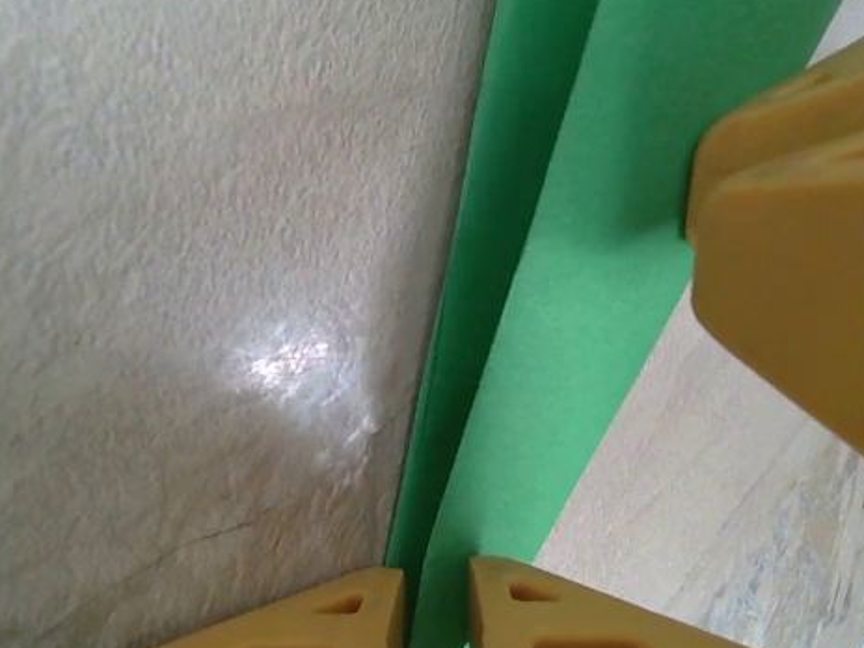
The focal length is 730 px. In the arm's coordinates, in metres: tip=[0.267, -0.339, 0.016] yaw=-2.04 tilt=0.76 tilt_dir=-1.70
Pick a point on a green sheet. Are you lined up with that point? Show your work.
Green sheet: at (656, 2)
Spot straight below the gripper: (428, 589)
Offset right in the image ≈ 0.017 m
Offset up in the image ≈ 0.070 m
Image right, in the arm's axes = (cos(yaw), sin(yaw)) = (cos(-2.04), sin(-2.04)) = (-0.452, -0.892)
Image up, in the arm's axes = (-sin(yaw), cos(yaw)) = (0.892, -0.452)
Move = offset right × image right + offset up × image up = 0.017 × (-0.452, -0.892) + 0.070 × (0.892, -0.452) = (0.055, -0.047) m
New position = tip + move = (0.267, -0.339) + (0.055, -0.047) = (0.322, -0.386) m
Length of the move = √(0.055² + (-0.047)²) = 0.072 m
Lined up (within 0.02 m)? 0.072 ≥ 0.02, so no
